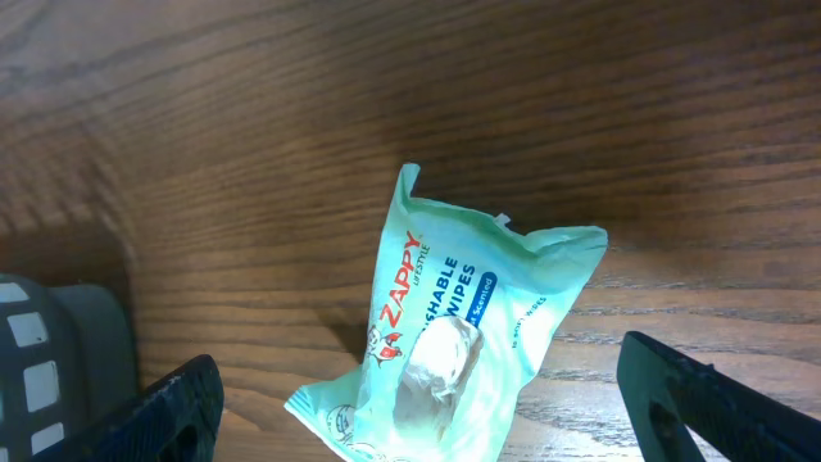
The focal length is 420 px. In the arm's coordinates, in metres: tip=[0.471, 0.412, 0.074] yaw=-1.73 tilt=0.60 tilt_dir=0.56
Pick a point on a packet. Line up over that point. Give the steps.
Packet: at (477, 284)
Where the gripper would land: (456, 343)
Offset right in the picture ≈ 0.007 m
Offset up in the picture ≈ 0.019 m
Picture right, in the arm's axes = (cos(yaw), sin(yaw)) = (cos(-1.73), sin(-1.73)) = (-0.159, -0.987)
Picture up, in the arm's axes = (-sin(yaw), cos(yaw)) = (0.987, -0.159)
Move = offset right × picture right + offset up × picture up = 0.007 × (-0.159, -0.987) + 0.019 × (0.987, -0.159) = (0.018, -0.010) m
Target = tip + move = (0.471, 0.412) + (0.018, -0.010) = (0.489, 0.402) m
Distance to move = √(0.018² + (-0.010)²) = 0.021 m
Lined up already (within 0.02 m)? 0.021 ≥ 0.02, so no
